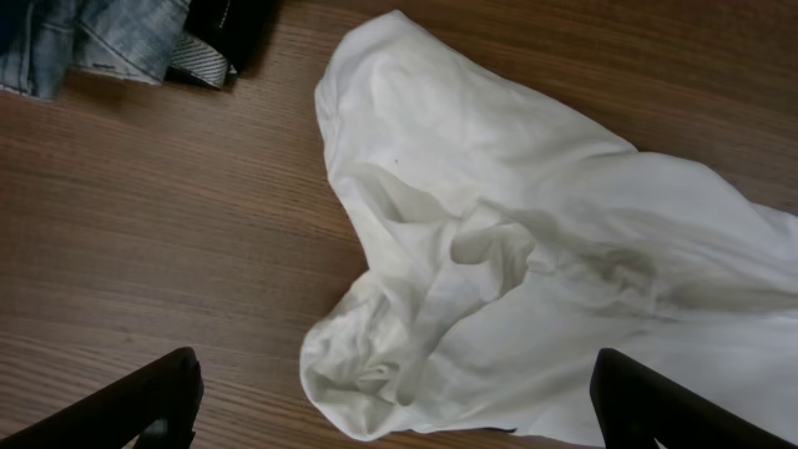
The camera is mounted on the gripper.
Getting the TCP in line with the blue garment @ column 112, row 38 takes 13 centimetres left and 7 centimetres up.
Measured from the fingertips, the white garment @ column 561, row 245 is 18 centimetres away.
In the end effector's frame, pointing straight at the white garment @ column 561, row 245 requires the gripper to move down.
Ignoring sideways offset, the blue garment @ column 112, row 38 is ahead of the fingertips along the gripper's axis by 14 centimetres.
